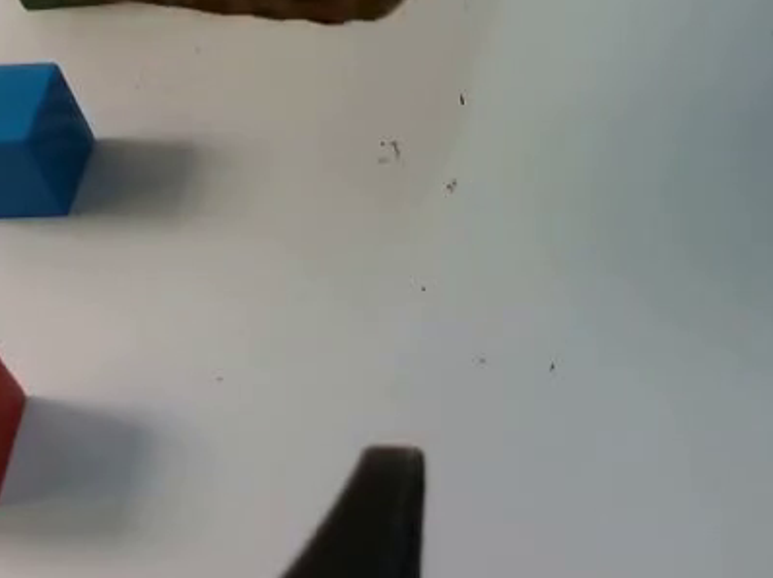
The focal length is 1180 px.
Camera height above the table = 38.9 cm
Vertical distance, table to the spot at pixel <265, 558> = 0.0 cm
